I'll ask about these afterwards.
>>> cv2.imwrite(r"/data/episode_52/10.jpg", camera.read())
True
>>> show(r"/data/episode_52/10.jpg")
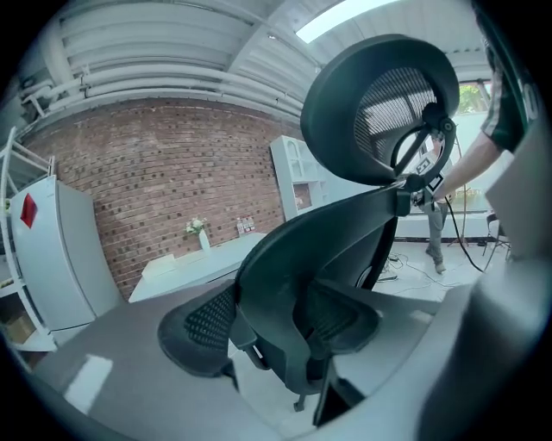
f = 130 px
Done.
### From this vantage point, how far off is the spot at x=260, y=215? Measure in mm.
1710 millimetres.

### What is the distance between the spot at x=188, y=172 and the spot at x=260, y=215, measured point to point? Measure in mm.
985 millimetres.

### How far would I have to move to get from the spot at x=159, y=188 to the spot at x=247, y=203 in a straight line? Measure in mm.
970 millimetres.

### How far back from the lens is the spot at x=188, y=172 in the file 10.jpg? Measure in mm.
1149 millimetres.

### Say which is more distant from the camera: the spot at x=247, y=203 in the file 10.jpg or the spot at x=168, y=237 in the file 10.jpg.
The spot at x=247, y=203 in the file 10.jpg.

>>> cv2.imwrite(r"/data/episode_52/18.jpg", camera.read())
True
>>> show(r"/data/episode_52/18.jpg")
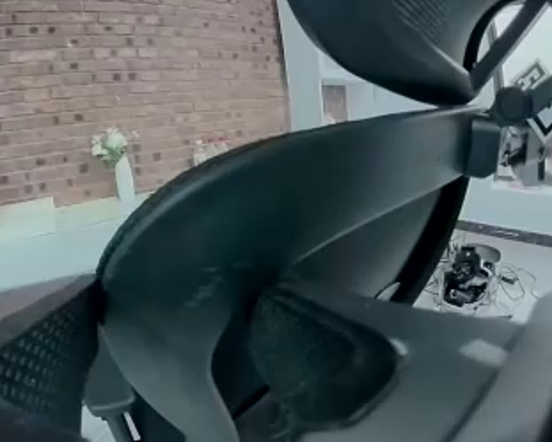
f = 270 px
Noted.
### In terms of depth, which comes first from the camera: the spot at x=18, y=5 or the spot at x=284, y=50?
The spot at x=18, y=5.

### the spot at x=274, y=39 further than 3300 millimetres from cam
No.

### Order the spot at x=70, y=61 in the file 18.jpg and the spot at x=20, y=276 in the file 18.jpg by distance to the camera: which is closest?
The spot at x=20, y=276 in the file 18.jpg.

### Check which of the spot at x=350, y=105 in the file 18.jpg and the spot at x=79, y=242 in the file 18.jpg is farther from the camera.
The spot at x=350, y=105 in the file 18.jpg.

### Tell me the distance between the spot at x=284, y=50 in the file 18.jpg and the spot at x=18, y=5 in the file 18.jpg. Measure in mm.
1564 millimetres.

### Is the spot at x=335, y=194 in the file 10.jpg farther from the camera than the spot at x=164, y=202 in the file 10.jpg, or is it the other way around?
The spot at x=335, y=194 in the file 10.jpg.

